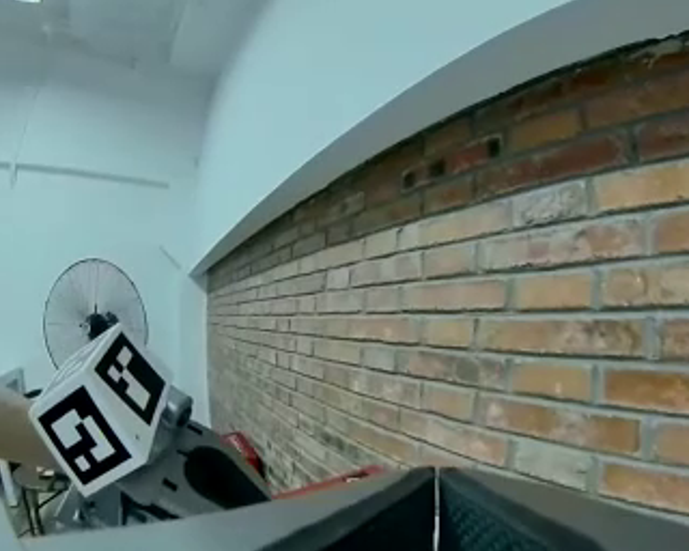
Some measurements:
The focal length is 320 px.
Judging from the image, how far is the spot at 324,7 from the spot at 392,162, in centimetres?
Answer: 53.5
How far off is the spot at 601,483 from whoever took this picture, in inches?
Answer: 10.0
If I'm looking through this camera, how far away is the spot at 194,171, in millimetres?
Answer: 2548
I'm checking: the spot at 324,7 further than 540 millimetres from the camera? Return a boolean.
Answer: true
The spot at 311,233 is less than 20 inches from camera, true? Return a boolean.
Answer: false
